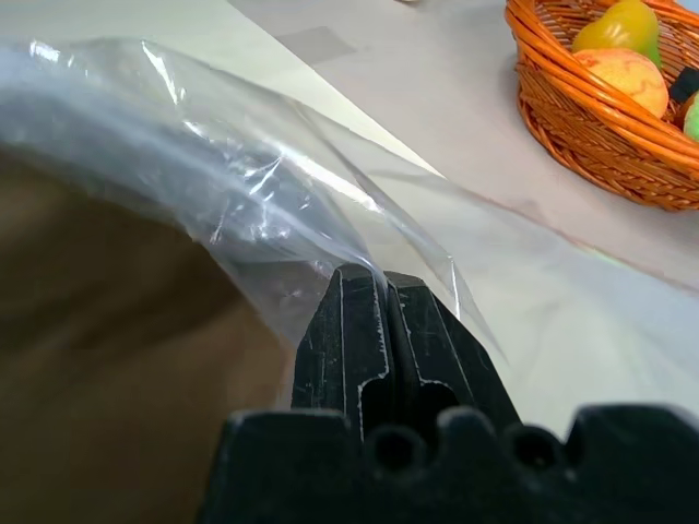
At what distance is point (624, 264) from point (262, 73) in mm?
266

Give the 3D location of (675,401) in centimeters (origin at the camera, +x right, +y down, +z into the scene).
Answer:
(15.8, 6.7, 20.4)

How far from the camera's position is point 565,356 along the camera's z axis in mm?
207

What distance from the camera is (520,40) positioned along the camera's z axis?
293 mm

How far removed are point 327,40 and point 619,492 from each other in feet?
1.211

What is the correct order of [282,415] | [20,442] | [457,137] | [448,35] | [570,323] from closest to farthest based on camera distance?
[282,415], [20,442], [570,323], [457,137], [448,35]

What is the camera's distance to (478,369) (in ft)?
0.221

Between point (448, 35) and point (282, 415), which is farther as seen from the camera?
point (448, 35)

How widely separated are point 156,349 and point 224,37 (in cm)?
24.8

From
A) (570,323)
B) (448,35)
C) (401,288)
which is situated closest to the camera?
(401,288)

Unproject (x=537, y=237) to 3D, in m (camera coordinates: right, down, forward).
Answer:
(0.116, -0.015, 0.258)

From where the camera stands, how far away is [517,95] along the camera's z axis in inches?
13.24

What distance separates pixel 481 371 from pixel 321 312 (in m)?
0.029

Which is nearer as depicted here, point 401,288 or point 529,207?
point 401,288

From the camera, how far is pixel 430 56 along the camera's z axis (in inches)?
14.72

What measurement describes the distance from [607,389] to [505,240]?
3.62 inches

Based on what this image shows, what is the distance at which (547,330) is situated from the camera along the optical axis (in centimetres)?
21.5

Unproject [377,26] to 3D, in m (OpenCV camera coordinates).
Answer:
(0.029, -0.212, 0.386)

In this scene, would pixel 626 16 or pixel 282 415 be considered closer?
pixel 282 415

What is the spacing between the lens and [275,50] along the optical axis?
1.054ft

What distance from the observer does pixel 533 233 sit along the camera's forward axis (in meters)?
0.260

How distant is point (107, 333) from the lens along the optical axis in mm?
173
